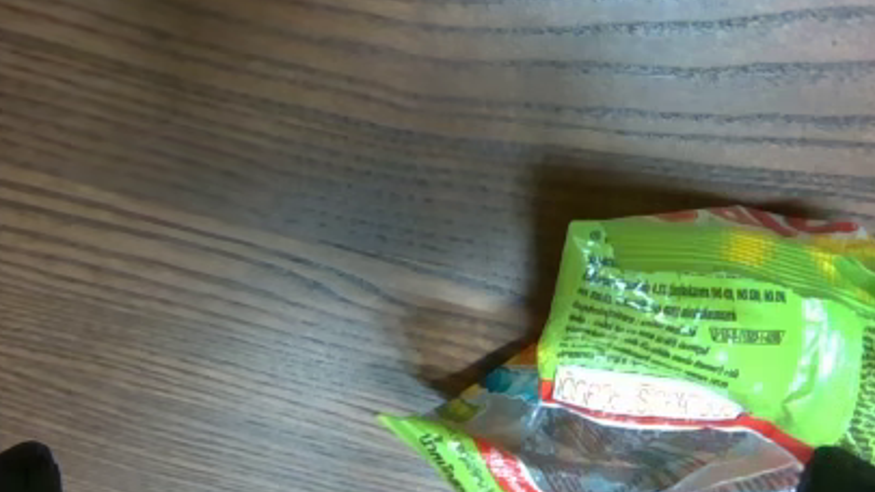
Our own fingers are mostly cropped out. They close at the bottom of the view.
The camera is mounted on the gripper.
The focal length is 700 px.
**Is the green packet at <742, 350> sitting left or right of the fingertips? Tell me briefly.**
Going by the photo, right.

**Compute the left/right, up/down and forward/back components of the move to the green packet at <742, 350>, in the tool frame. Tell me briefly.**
Move 75 mm right, 22 mm down and 62 mm forward.

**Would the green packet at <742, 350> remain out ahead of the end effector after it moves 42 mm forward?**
yes

